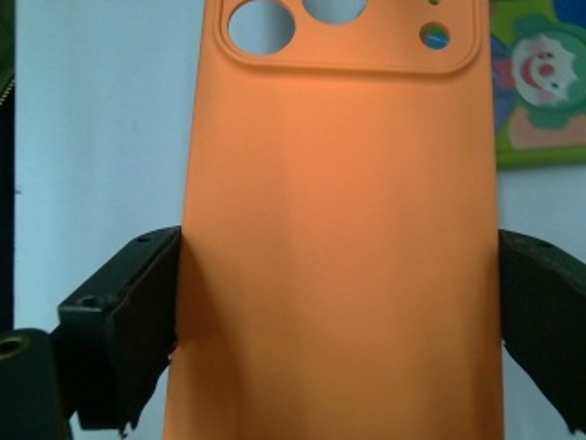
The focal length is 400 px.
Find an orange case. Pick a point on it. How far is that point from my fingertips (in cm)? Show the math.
Where the fingertips would meet: pixel (328, 243), depth ≈ 11.2 cm
Orange case: pixel (341, 338), depth ≈ 7.8 cm
Forward = object depth − fingertip depth = 7.8 − 11.2 = -3.4 cm
Right of the fingertips ≈ 0.0 cm
Down from the fingertips ≈ 1.7 cm
Straight-line distance = √(forward² + right² + down²) = √((-3.4)² + 0.0² + 1.7²) = 3.8 cm
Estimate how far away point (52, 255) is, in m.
0.166
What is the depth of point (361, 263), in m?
0.081
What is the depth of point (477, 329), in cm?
7.9
